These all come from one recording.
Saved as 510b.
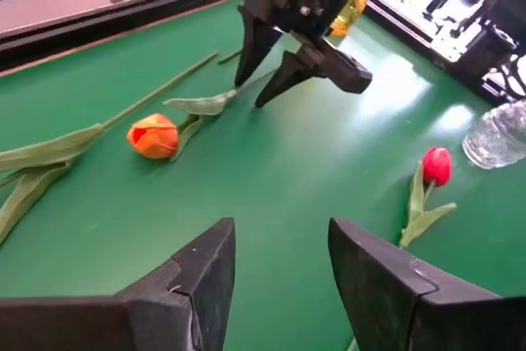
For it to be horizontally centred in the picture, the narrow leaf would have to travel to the right.
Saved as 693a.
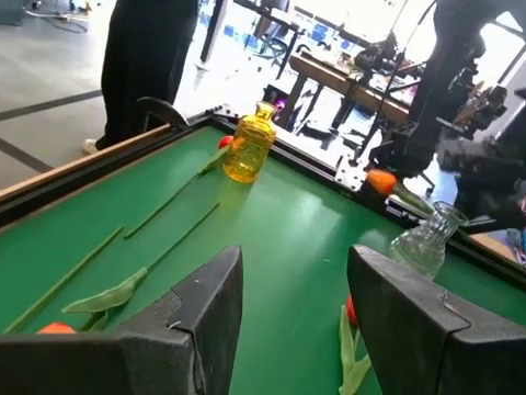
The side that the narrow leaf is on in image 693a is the right.
